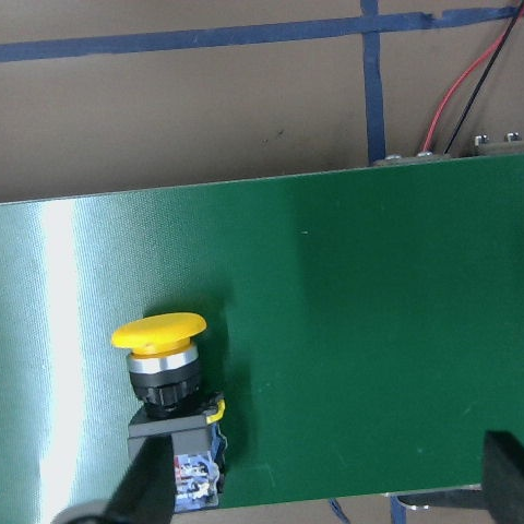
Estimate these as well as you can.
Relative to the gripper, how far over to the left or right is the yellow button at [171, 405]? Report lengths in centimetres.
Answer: 6 cm left.
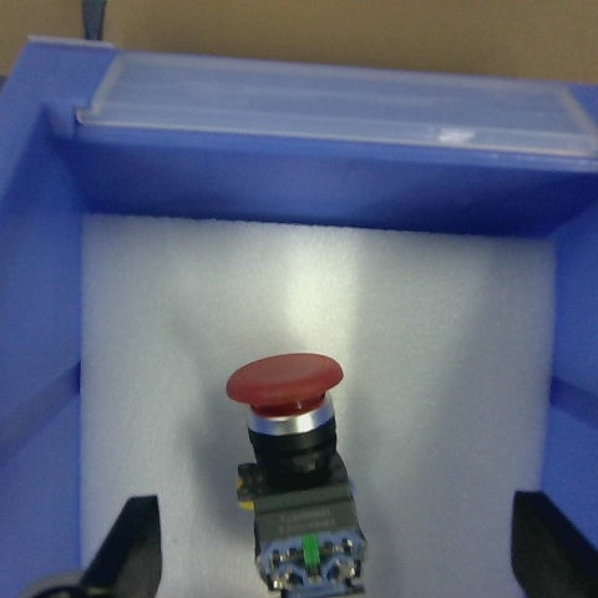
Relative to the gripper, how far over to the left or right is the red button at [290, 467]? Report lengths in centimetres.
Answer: 1 cm left.
